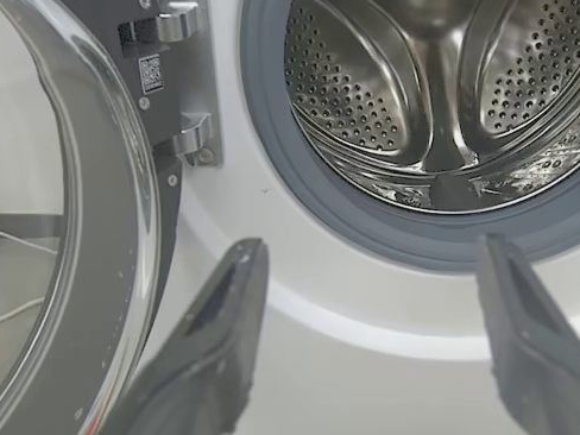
Would you say the point at (458, 401) is behind the point at (17, 433), depth-wise, from the camera's view? Reply YES or NO.
YES
Would you say the point at (222, 69) is behind the point at (478, 399), depth-wise, from the camera's view? Reply YES or NO.
NO
How distant is the point at (327, 233) from the point at (222, 69)? Answer in centimeters. Tell me briefly.
Looks like 15.0 cm.
Give me the range from the camera to the point at (327, 233). Answer in centimeters. Answer in a sentence.
It's about 47.6 cm away.
Range to the point at (407, 246)? Answer in centimeters. Tell me briefly.
Close to 47.5 cm.
